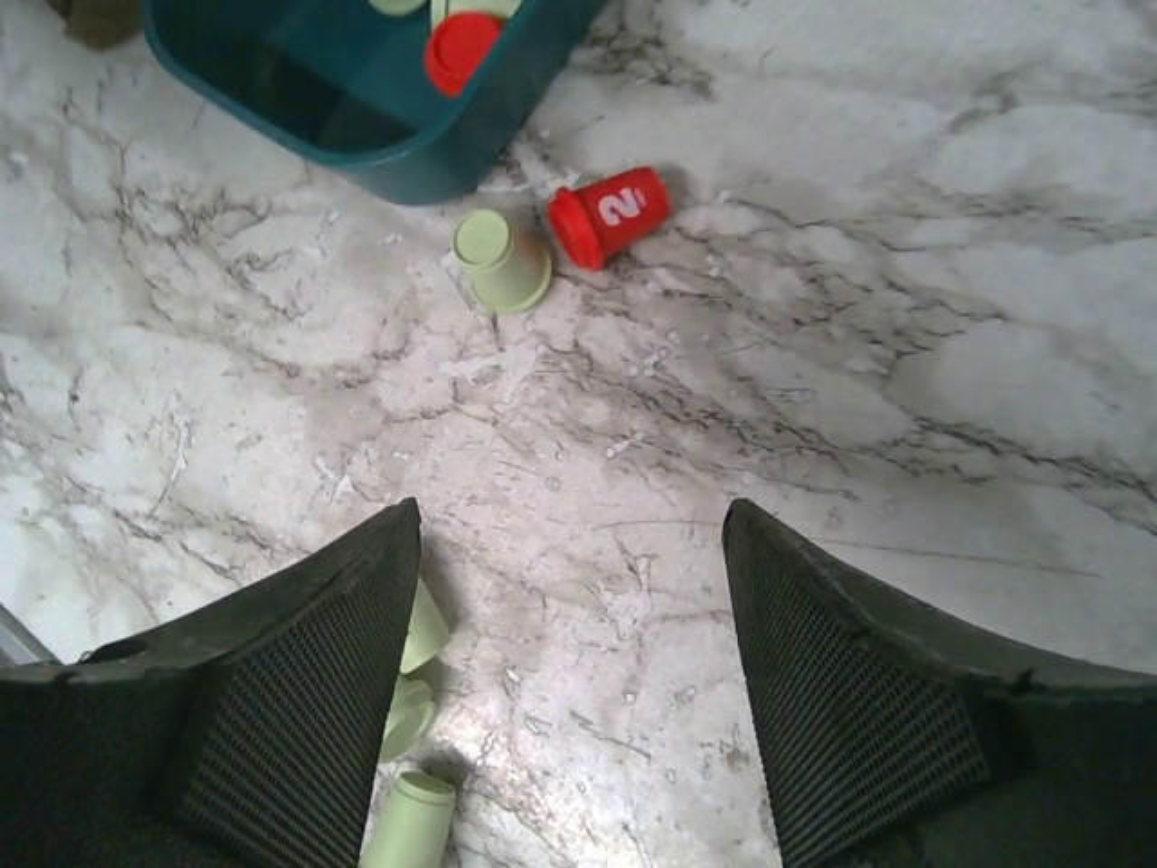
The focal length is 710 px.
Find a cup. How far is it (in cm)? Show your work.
Location: (601, 217)
Opposite edges: (559, 239), (664, 187)
Apparent size = sqrt((664 - 559)^2 + (239 - 187)^2) = 117 px
Physical size: about 4.7 cm
Depth = focal length * physical size / apparent size = 710 * 4.7 / 117 = 28.5 cm
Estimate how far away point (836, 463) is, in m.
0.28
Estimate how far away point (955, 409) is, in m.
0.27
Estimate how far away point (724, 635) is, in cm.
27.9
